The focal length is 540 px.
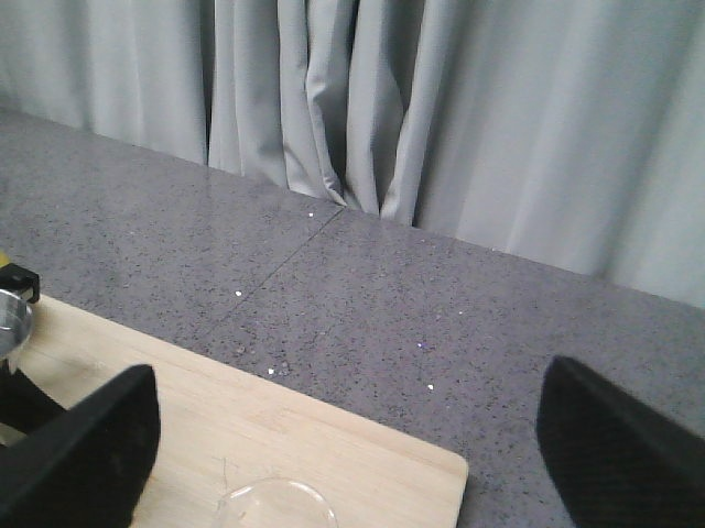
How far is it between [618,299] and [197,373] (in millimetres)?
425

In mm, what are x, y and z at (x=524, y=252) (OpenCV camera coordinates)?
(190, 0, 612)

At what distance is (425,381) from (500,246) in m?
0.267

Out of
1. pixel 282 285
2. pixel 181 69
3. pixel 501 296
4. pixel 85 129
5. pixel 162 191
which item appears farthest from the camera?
pixel 85 129

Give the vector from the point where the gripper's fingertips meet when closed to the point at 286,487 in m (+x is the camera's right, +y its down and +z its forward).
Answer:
(-0.039, 0.096, 0.178)

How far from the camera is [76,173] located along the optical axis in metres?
0.646

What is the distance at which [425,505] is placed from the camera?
0.977 ft

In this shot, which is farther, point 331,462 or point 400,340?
point 400,340

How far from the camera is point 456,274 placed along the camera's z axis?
55.9 centimetres

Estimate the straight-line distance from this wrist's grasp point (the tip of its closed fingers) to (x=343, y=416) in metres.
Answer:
0.240

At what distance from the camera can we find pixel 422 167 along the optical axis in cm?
62.4

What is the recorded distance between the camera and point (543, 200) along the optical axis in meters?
0.577

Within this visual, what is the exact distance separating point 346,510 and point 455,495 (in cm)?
6.3

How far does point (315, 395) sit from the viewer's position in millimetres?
383

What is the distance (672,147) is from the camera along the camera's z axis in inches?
20.81

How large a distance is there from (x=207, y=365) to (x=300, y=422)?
7.9 cm

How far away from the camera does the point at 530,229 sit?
1.958 ft

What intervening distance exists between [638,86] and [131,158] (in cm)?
58.9

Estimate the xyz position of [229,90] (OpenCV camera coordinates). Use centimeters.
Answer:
(-15.3, -19.5, 65.3)

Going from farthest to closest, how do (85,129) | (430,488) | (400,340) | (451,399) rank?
(85,129)
(400,340)
(451,399)
(430,488)

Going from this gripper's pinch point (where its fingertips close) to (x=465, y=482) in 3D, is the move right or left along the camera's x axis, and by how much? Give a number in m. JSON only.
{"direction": "right", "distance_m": 0.062}

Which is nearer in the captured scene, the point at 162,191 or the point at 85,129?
the point at 162,191

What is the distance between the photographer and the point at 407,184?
0.617 m

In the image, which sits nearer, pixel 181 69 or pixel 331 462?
pixel 331 462

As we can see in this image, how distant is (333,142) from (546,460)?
1.842 ft

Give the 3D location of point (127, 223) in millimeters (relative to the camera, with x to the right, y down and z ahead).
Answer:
(-236, -29, 558)

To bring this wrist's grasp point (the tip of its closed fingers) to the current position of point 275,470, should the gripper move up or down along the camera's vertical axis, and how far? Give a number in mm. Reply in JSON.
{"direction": "down", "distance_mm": 91}
